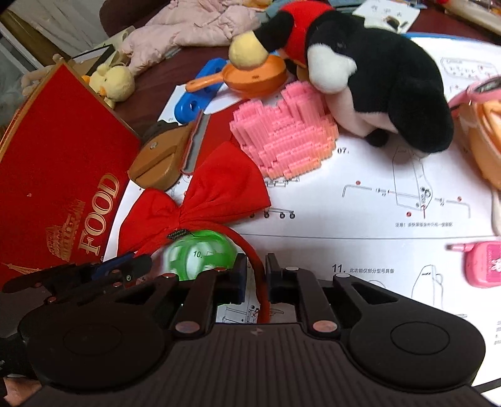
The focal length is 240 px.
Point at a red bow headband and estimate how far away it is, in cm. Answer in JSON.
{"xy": [227, 190], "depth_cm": 17.6}
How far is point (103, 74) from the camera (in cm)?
50.5
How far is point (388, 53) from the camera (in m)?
0.12
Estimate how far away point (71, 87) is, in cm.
20.1
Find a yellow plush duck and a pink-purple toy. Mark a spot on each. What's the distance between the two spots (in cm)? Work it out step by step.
Yellow plush duck: pixel (113, 84), depth ≈ 48.7 cm
Pink-purple toy: pixel (287, 139), depth ≈ 20.0 cm
Difference across the image ≈ 49.2 cm
Depth difference = 48.7 − 20.0 = 28.7 cm
Straight-line distance = √(difference across the image² + depth difference²) = √(49.2² + 28.7²) = 57.0 cm
